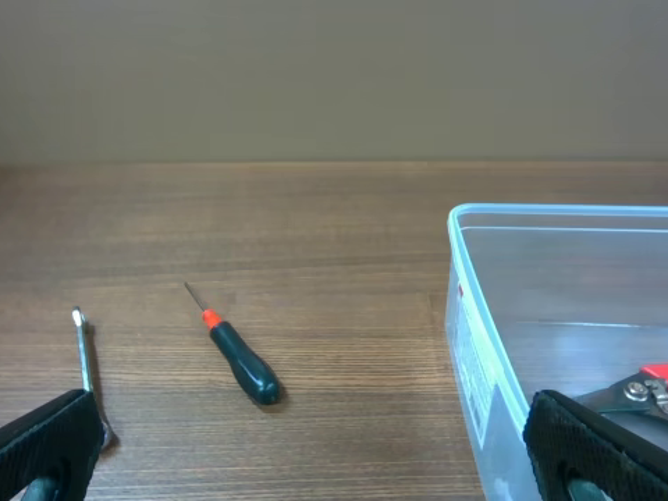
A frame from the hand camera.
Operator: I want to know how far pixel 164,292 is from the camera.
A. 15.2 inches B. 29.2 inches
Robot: A. 15.2 inches
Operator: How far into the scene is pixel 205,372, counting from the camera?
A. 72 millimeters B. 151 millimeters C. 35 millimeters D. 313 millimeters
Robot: D. 313 millimeters
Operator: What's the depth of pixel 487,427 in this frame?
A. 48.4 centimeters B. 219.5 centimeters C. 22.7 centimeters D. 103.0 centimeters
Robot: C. 22.7 centimeters
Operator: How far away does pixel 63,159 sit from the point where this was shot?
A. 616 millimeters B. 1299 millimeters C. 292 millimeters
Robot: A. 616 millimeters
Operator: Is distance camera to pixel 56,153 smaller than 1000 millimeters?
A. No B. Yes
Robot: B. Yes
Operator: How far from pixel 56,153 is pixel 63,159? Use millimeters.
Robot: 11 millimeters
